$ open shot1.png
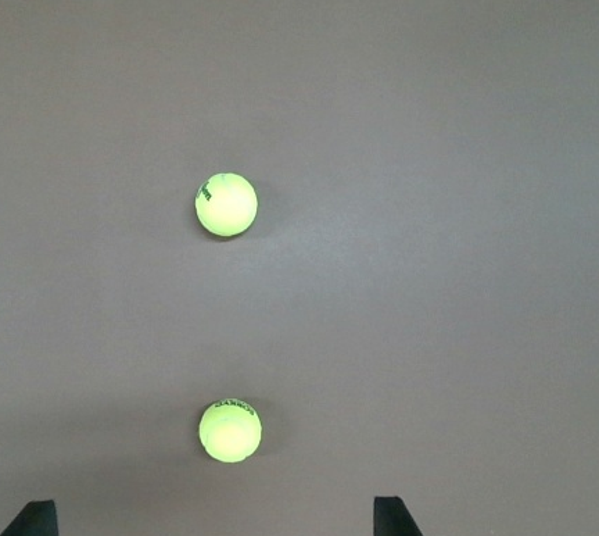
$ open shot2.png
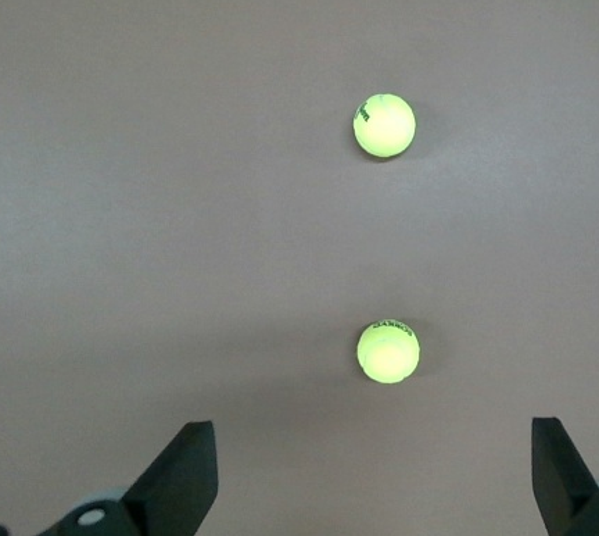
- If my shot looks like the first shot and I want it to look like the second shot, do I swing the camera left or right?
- Left.
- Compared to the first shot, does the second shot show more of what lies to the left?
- Yes.
